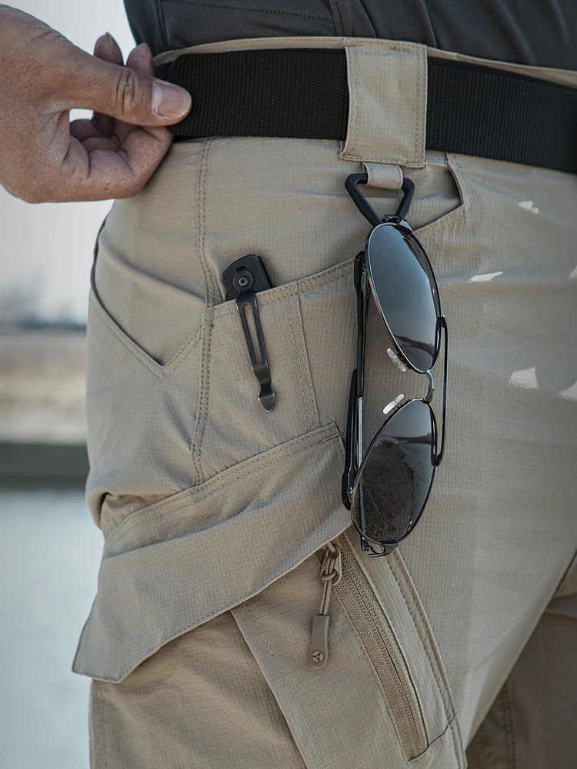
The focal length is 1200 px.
What's the z-distance of the belt loop at [385, 102] from the camera? Report lengths in cm. Use a full sentence. -> Relative to the camera, the belt loop at [385, 102] sits at a depth of 52.3 cm.
the depth at the zipper pull cord? Report lengths in cm. Use a full sentence. -> The camera depth at the zipper pull cord is 49.9 cm.
Range to the black metal pocket clip? Report lengths in cm. Use a full sentence. -> The range from the camera to the black metal pocket clip is 50.8 cm.
How much distance separates the camera from the sunglass lens at [395, 474]? Report lengths in cm. Use a full sentence. -> The sunglass lens at [395, 474] appears at a camera distance of 49.2 cm.
Where along the depth axis is point [203, 419], counting from the camera? Report lengths in cm. Tell me briefly. -> In camera coordinates, point [203, 419] has a depth of 51.5 cm.
How much distance lies between the zipper pull cord at [324, 617] and the black metal pocket clip at [246, 297], point to point? Report lengths in cm. Use a full sentence. -> The distance from the zipper pull cord at [324, 617] to the black metal pocket clip at [246, 297] is 13.8 cm.
In this picture, how far from the camera is point [313, 555]? Report lengths in cm. Tell me briefly. -> Along the camera's viewing axis, point [313, 555] is 50.7 cm out.
